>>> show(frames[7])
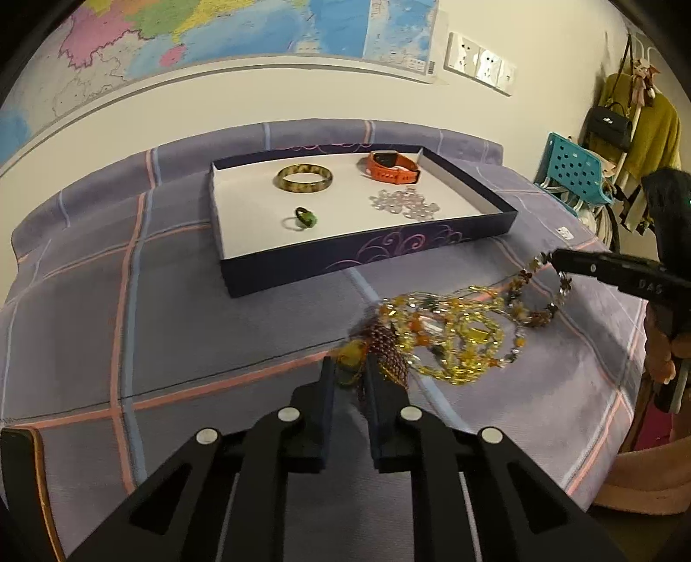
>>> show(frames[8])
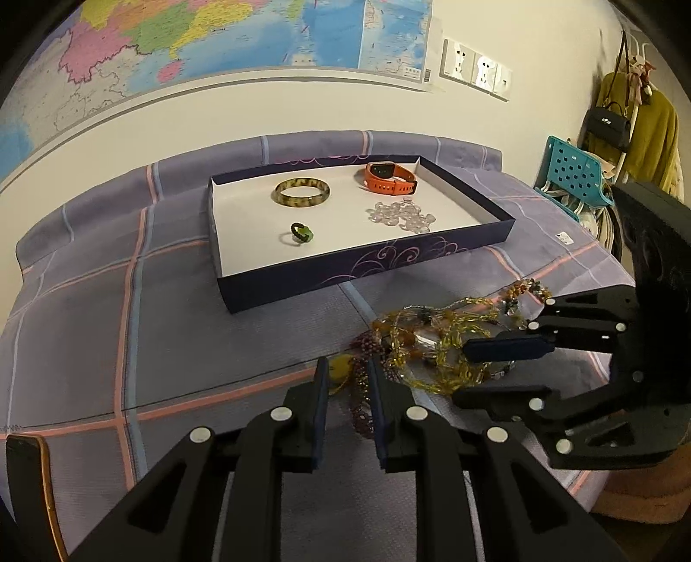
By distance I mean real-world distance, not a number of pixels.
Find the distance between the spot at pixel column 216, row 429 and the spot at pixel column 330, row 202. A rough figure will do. ~0.24m
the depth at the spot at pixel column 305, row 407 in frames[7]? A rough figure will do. ~0.09m
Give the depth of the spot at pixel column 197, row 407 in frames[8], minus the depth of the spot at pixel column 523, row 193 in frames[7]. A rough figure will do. -0.26m
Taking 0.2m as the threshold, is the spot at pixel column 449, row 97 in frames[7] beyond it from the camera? yes
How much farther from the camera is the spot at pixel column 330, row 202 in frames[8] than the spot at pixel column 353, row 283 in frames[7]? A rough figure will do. 0.09m
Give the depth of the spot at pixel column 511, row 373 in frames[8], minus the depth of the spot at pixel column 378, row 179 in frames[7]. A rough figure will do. -0.14m
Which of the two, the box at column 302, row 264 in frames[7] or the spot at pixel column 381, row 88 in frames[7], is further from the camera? the spot at pixel column 381, row 88 in frames[7]
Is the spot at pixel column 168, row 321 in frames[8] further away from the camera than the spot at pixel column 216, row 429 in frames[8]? yes
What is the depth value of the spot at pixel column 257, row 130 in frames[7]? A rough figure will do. ~0.31m
